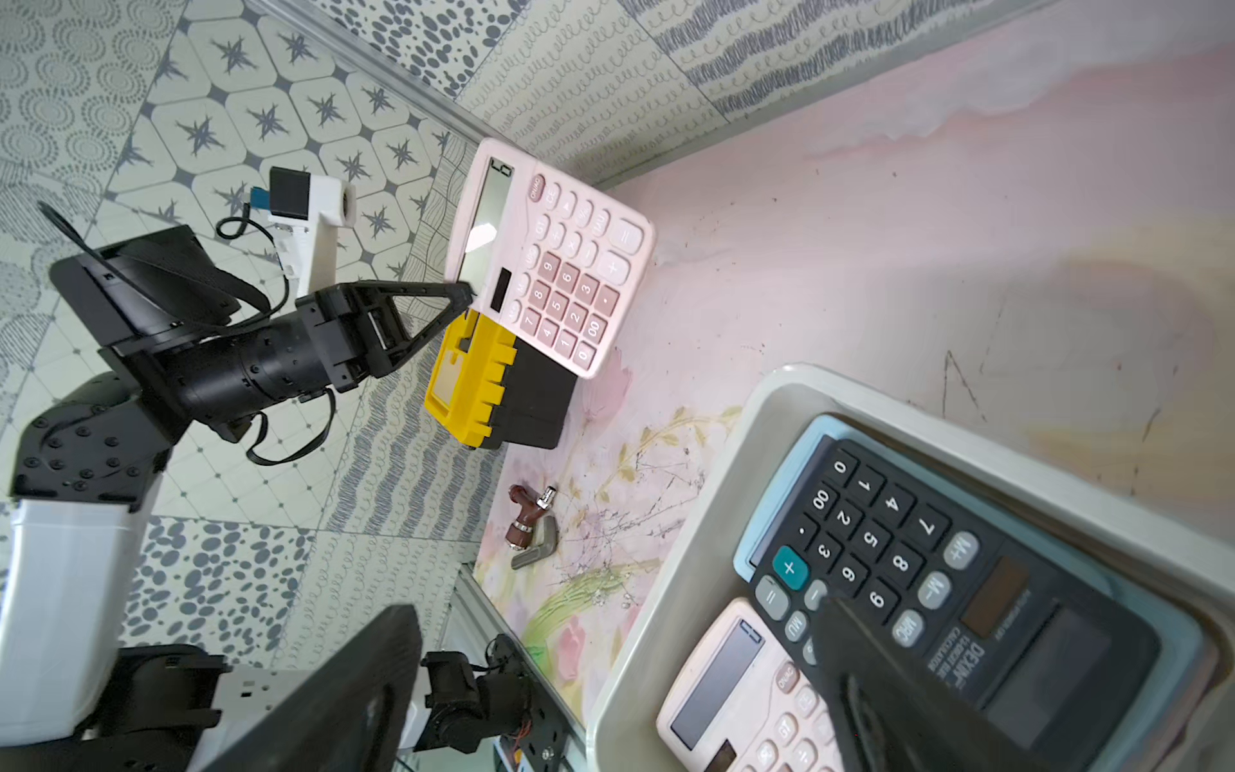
Splitting the image down the middle, would the left piece hold more or less of the black calculator at <1044, 655> than the right piece?
Answer:
Less.
Zoomed in at the bottom of this image and scrolling up, which of the black calculator at <1044, 655> or the pale pink plastic calculator at <550, 248> comes into view first?
Answer:
The black calculator.
Putting the pale pink plastic calculator at <550, 248> and the black calculator at <1044, 655> in a lunchbox without changing their sideways order in the image, on which side does the black calculator at <1044, 655> end up: right or left?
Answer:
Right.
Which statement about distance from the camera is true: the black calculator at <1044, 655> is nearer or the pale pink plastic calculator at <550, 248> is nearer?
Answer:
The black calculator is nearer.
